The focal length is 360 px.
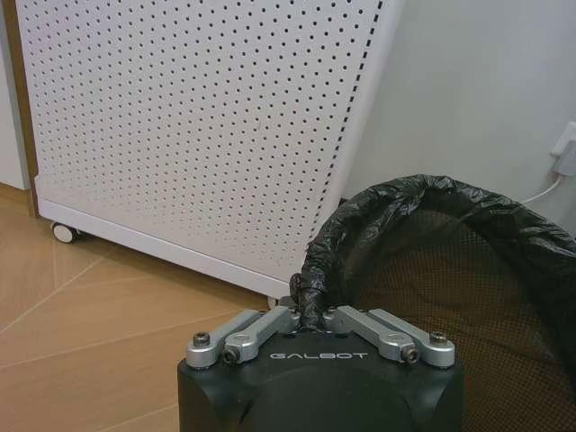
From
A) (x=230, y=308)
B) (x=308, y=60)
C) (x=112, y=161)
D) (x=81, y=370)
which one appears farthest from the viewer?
(x=230, y=308)

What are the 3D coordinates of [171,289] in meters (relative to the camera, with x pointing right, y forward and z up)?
(-0.232, 0.697, -0.135)

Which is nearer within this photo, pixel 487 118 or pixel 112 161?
pixel 112 161

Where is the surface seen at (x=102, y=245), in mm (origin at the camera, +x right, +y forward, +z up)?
(-403, 762, -53)

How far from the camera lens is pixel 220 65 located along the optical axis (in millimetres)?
488

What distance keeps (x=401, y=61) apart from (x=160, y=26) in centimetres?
63.6

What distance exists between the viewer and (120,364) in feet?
1.759

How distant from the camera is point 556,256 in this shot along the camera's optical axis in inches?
8.40

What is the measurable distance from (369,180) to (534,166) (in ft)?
1.396

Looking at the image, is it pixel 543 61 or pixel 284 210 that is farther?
pixel 543 61

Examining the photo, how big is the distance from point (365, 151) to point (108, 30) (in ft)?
2.311

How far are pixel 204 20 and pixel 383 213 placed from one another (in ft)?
1.298

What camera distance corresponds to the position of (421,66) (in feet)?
2.931

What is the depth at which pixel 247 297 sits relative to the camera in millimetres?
723

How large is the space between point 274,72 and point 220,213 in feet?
0.794

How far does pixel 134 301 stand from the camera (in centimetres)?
65.0

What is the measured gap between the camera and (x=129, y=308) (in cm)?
63.2

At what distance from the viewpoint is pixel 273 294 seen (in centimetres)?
65.0

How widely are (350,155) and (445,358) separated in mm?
429

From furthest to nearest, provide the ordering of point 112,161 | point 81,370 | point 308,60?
point 112,161, point 81,370, point 308,60

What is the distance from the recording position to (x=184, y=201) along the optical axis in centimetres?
60.3

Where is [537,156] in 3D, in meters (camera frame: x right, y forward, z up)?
(0.643, 0.913, 0.167)
